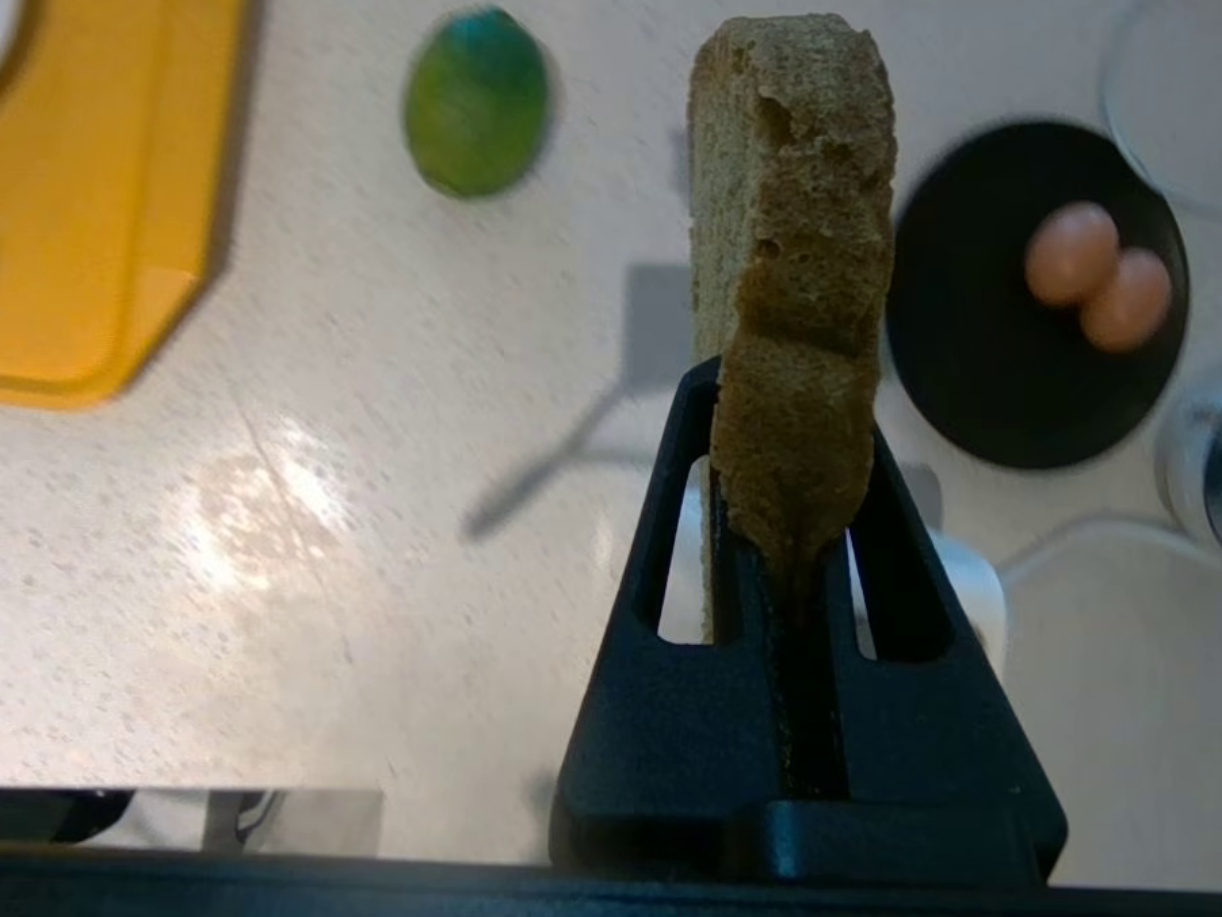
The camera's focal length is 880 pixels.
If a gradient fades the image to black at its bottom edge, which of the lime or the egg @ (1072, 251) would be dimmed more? the egg
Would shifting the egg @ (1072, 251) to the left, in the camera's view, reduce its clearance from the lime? yes
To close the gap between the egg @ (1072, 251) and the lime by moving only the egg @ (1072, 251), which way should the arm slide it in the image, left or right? left
